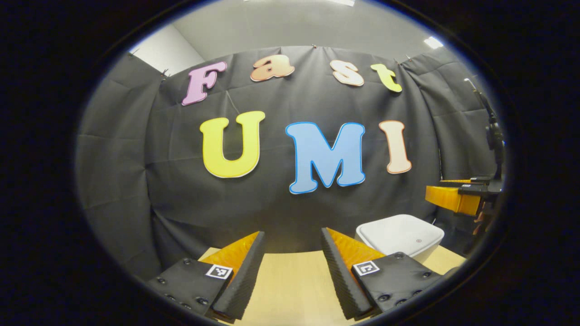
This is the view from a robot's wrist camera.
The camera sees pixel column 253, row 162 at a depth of 24 inches.
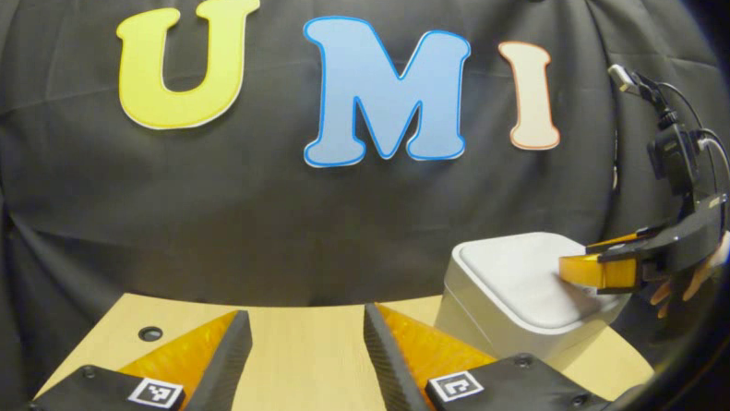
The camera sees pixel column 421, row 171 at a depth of 24 inches.
